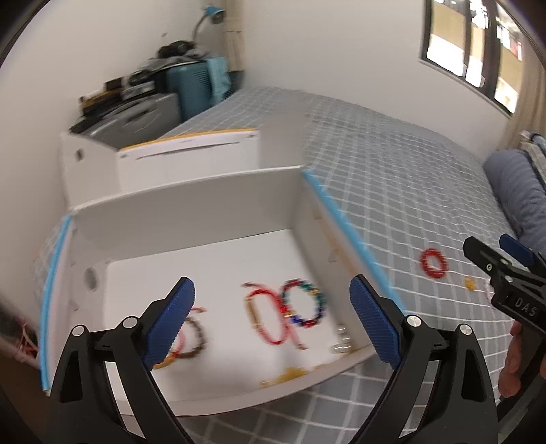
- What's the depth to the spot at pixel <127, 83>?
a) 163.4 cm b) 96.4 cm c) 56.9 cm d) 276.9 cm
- c
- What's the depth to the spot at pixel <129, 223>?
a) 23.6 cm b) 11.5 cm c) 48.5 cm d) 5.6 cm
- a
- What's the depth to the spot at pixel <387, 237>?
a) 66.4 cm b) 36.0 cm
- b
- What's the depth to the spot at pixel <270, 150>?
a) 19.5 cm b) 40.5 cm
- b
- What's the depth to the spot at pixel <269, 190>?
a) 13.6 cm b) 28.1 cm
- b
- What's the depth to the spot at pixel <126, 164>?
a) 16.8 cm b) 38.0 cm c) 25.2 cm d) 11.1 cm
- b
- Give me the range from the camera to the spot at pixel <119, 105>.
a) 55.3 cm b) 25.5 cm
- a
